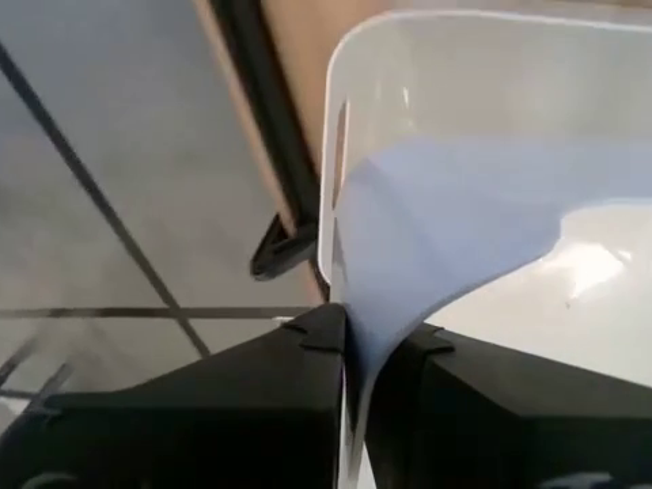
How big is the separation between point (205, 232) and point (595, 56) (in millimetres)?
1452

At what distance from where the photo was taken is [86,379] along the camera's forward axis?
2654 millimetres

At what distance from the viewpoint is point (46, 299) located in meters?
2.13

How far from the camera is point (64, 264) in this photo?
1892mm

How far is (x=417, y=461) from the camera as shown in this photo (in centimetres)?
6.8

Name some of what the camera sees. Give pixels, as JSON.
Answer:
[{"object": "white basket", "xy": [522, 232]}]

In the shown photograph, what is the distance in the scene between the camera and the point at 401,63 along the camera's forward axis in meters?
0.19

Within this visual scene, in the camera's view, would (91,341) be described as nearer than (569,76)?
No

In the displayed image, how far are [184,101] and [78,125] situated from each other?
16.77 inches

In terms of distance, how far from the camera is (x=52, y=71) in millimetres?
1249

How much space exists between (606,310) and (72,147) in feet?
5.29

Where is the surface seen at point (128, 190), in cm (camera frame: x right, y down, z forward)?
(-68.8, -18.6, 149.7)

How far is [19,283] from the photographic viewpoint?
82.95 inches

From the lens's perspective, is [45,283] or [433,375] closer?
[433,375]

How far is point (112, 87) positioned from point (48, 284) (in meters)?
1.26

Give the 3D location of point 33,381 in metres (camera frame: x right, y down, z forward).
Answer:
(-1.994, 0.930, 2.873)

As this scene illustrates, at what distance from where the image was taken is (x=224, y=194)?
4.550 ft

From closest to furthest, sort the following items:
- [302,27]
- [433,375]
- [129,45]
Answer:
1. [433,375]
2. [302,27]
3. [129,45]
